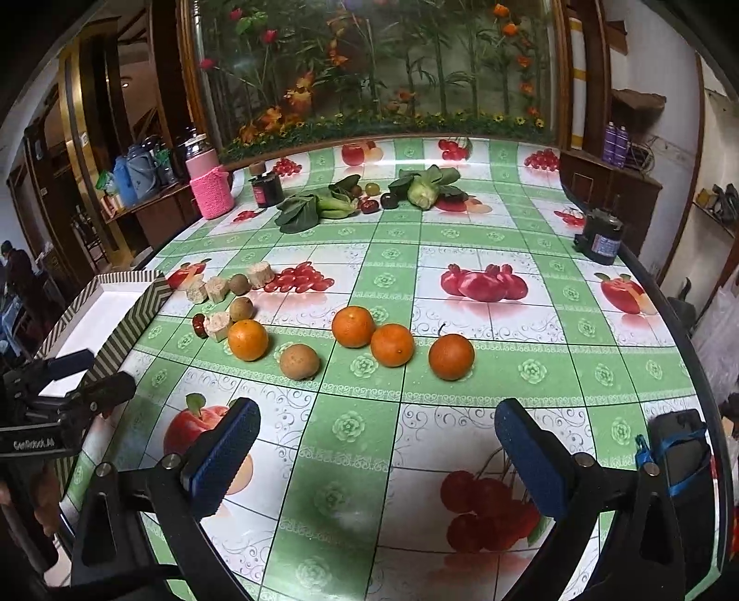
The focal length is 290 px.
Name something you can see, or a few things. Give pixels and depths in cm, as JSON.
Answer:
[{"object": "tan round fruit", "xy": [299, 360], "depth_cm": 19.2}]

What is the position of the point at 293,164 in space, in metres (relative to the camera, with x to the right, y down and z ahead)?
(-0.194, -0.357, 0.574)

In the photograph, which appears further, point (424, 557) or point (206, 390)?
point (206, 390)

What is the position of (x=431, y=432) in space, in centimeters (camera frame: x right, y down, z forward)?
(3.4, 7.1, 16.5)

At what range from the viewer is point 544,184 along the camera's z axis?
18.10 inches

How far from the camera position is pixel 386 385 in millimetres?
195

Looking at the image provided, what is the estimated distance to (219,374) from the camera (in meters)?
0.213

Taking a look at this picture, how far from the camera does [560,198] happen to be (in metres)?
0.430

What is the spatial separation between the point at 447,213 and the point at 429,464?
1.128 feet

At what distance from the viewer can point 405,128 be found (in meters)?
1.083

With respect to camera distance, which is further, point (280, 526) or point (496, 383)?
point (496, 383)

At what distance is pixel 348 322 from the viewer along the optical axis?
21.0cm

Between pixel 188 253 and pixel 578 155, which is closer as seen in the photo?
pixel 188 253

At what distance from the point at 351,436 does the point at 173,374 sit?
0.182m

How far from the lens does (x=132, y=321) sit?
0.245 metres

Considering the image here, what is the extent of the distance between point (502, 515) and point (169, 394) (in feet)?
0.885

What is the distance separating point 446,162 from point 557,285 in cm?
38.3

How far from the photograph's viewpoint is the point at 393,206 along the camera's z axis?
411 mm
